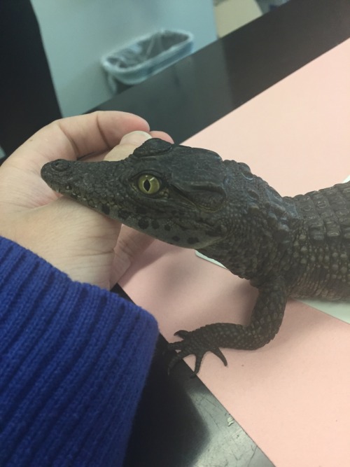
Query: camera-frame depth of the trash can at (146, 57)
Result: 2395 mm
